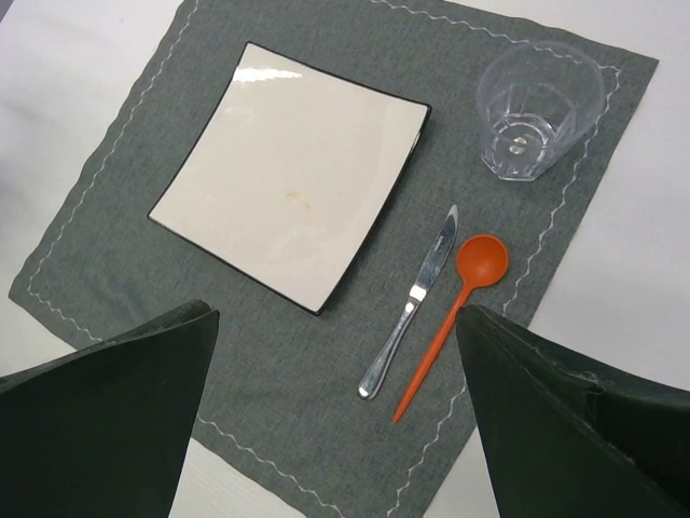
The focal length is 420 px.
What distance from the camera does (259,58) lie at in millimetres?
434

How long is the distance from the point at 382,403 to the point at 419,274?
0.375ft

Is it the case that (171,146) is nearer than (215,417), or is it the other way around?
(215,417)

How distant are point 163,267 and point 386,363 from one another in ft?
0.812

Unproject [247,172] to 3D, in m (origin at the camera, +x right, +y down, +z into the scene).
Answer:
(-0.095, -0.084, 0.423)

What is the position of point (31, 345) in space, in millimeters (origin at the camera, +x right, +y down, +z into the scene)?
(-337, 98, 454)

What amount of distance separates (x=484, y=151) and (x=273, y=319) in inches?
9.43

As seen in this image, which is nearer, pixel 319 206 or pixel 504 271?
pixel 504 271

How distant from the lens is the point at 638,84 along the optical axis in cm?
36.0

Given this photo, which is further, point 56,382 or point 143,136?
point 143,136

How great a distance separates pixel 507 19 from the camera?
1.314ft

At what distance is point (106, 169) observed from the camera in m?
0.477

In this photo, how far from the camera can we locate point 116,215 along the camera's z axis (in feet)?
1.514

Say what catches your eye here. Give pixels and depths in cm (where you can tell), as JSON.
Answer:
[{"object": "orange spoon", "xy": [453, 313]}, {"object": "clear glass", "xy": [536, 108]}, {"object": "silver knife", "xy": [412, 302], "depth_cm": 36.8}]

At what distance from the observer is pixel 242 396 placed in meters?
0.389

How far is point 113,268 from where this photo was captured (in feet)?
1.472

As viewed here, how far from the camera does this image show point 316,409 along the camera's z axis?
0.371m

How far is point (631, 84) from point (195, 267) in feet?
1.420
